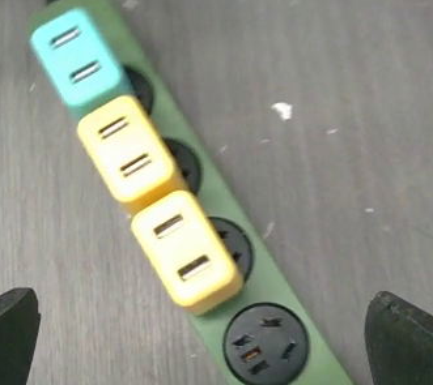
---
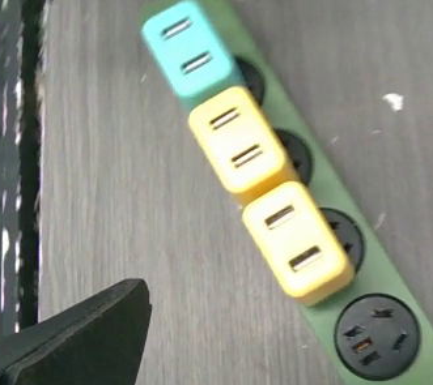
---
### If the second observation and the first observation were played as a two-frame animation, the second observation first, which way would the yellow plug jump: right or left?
Left

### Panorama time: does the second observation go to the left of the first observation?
Yes

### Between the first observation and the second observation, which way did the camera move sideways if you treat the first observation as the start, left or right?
Left

